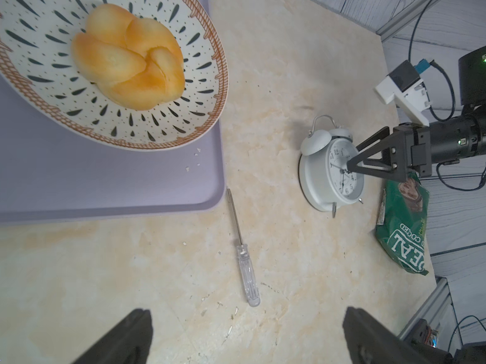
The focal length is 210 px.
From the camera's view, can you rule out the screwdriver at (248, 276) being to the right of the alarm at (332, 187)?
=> yes
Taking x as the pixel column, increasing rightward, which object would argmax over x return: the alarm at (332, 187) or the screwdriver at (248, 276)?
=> the alarm
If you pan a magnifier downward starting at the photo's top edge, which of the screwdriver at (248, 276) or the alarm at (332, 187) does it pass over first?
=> the alarm
